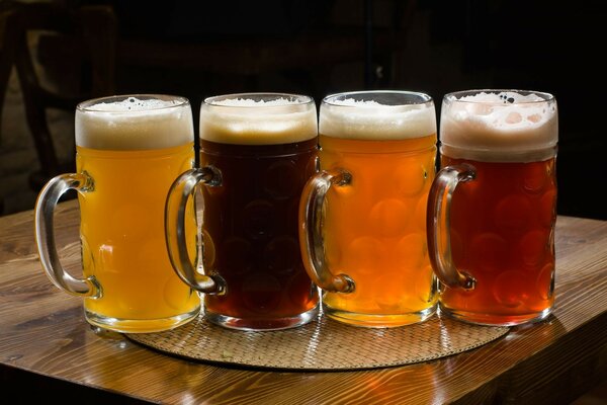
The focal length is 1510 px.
Query: will need to grip the glass beer mug with handle @ <123, 212>, how wide is it
Use feet. Format: JSON
Result: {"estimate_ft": 0.4}
Query: Measure the amber beer @ <375, 207> to the beer mug @ <495, 206>, straight line. Use feet. Format: JSON
Result: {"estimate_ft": 0.3}
Query: Please, the length of the glass beer mug with handle @ <123, 212> in feet? Format: JSON
Result: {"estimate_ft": 0.6}
Query: Tell me the distance between the camera and the woven round placemat. Use feet. Format: JSON
Result: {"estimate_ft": 4.1}
Query: Let me know the depth of the glass beer mug with handle @ <123, 212>. Use feet. Format: JSON
Result: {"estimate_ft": 4.1}
